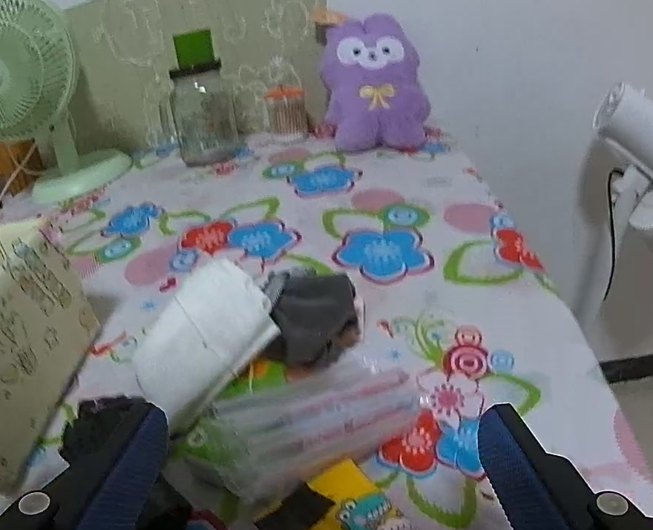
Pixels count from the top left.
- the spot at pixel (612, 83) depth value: 64.4 cm
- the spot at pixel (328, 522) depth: 15.7 cm
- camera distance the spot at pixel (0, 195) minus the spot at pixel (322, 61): 15.8 cm
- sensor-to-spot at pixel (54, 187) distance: 58.5 cm
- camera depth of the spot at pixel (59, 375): 25.4 cm
